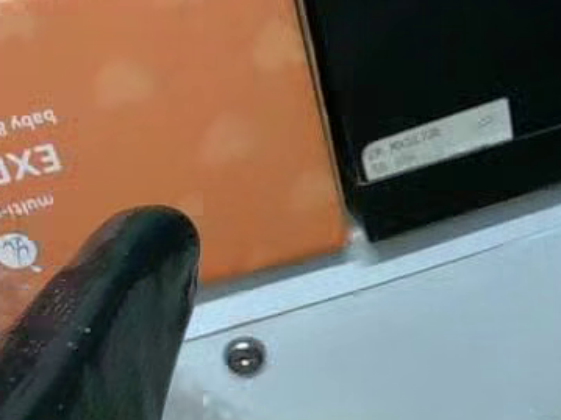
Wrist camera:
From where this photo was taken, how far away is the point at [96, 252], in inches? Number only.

3.2

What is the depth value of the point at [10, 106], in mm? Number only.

277

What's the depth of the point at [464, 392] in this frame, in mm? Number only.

382

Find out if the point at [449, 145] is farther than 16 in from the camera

no

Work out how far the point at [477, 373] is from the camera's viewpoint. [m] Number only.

0.379

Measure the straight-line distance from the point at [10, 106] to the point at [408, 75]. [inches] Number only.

6.6

